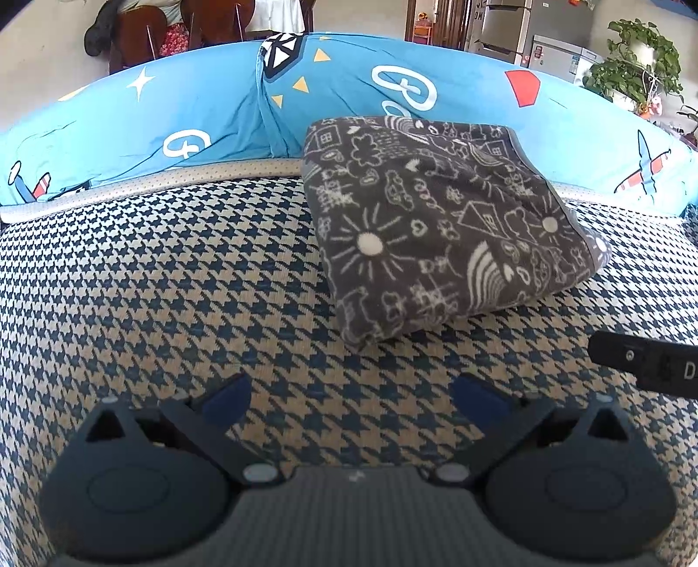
[INFO] depth of the spot at pixel 326,23 (millimeters): 2723
[INFO] spatial distance the spot at pixel 476,340 to the long blue printed cushion at 392,87 (millimeters): 319
[INFO] extra depth of the long blue printed cushion at 392,87 over the spot at pixel 307,154 (millimeters): 78
[INFO] dist the spot at pixel 148,331 to the spot at pixel 307,154 (millimeters): 206
